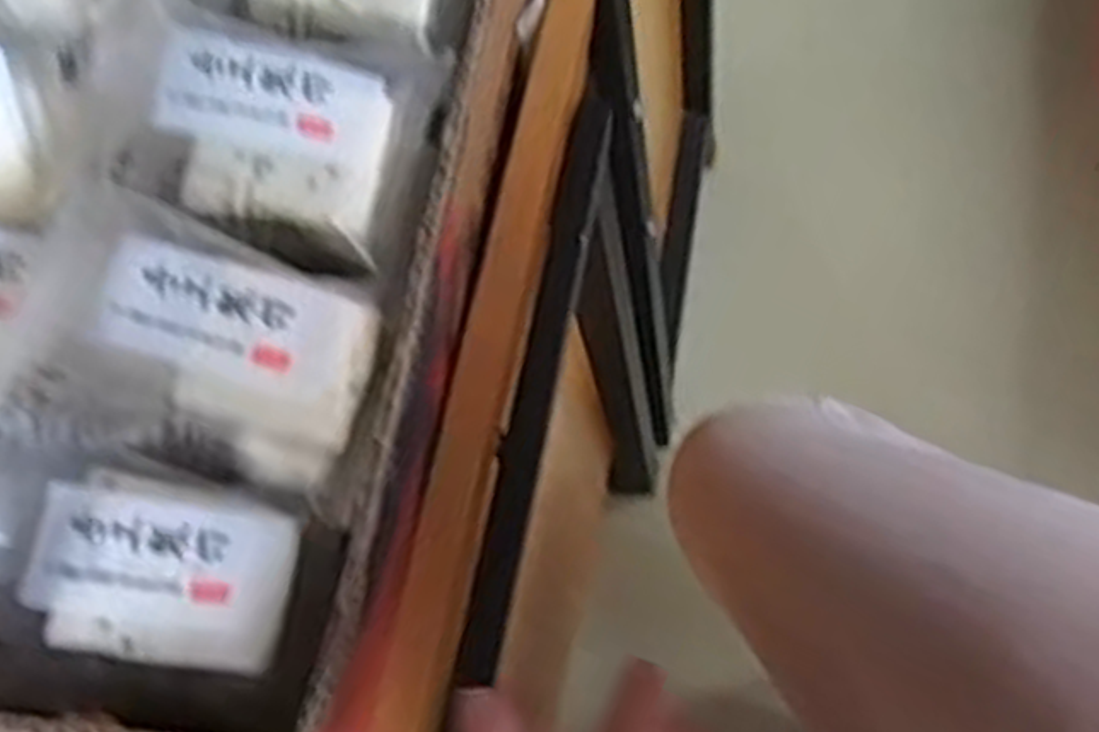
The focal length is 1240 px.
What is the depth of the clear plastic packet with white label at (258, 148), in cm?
36.3
